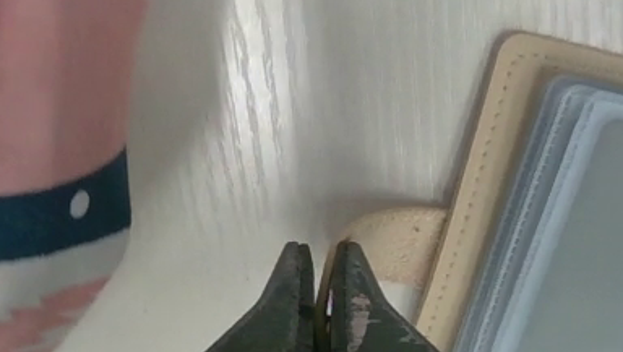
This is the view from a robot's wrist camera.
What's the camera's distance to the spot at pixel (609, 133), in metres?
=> It's 0.143 metres away.
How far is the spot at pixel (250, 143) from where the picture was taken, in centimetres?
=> 15.7 centimetres or so.
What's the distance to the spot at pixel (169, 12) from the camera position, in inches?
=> Around 5.8 inches.
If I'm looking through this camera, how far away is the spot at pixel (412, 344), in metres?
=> 0.090 metres, roughly.
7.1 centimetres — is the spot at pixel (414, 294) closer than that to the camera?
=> no
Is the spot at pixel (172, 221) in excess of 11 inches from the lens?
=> no
